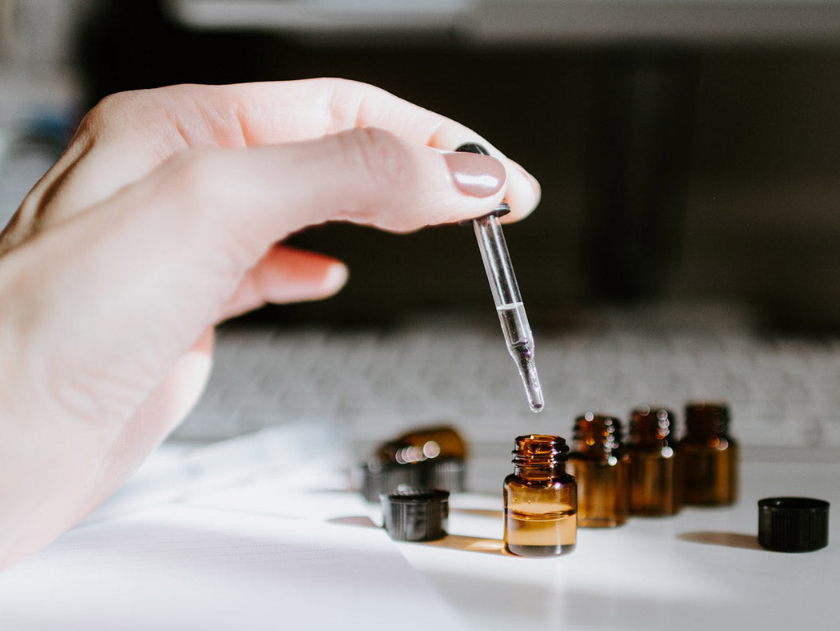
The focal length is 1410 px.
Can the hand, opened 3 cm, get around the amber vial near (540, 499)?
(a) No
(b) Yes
(b)
